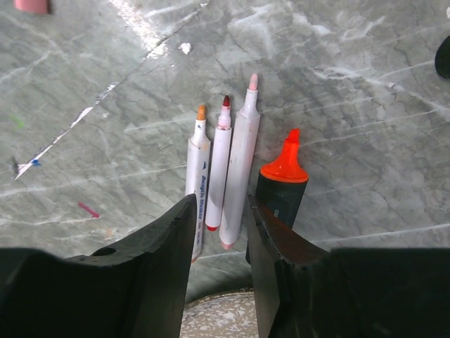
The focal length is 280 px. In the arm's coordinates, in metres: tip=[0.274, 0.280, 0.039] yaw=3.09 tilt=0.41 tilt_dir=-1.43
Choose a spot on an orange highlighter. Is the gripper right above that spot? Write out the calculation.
Orange highlighter: pixel (282, 179)
Going straight down, the gripper lands at: (224, 186)
Offset right in the picture ≈ 0.033 m
Offset up in the picture ≈ 0.010 m
Picture right, in the arm's axes = (cos(yaw), sin(yaw)) = (cos(3.09), sin(3.09)) = (-0.999, 0.052)
Picture up, in the arm's axes = (-sin(yaw), cos(yaw)) = (-0.052, -0.999)
Move = offset right × picture right + offset up × picture up = 0.033 × (-0.999, 0.052) + 0.010 × (-0.052, -0.999) = (-0.033, -0.008) m
Goal = tip + move = (0.274, 0.280) + (-0.033, -0.008) = (0.241, 0.272) m
Length of the move = √((-0.033)² + (-0.008)²) = 0.034 m
Lined up (within 0.02 m)? 0.034 ≥ 0.02, so no
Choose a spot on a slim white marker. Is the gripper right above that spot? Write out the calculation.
Slim white marker: pixel (246, 124)
Going straight down, the gripper lands at: (224, 186)
Offset right in the picture ≈ 0.012 m
Offset up in the picture ≈ 0.039 m
Picture right, in the arm's axes = (cos(yaw), sin(yaw)) = (cos(3.09), sin(3.09)) = (-0.999, 0.052)
Picture up, in the arm's axes = (-sin(yaw), cos(yaw)) = (-0.052, -0.999)
Move = offset right × picture right + offset up × picture up = 0.012 × (-0.999, 0.052) + 0.039 × (-0.052, -0.999) = (-0.014, -0.038) m
Goal = tip + move = (0.274, 0.280) + (-0.014, -0.038) = (0.260, 0.242) m
Length of the move = √((-0.014)² + (-0.038)²) = 0.040 m
Lined up (within 0.02 m)? 0.040 ≥ 0.02, so no
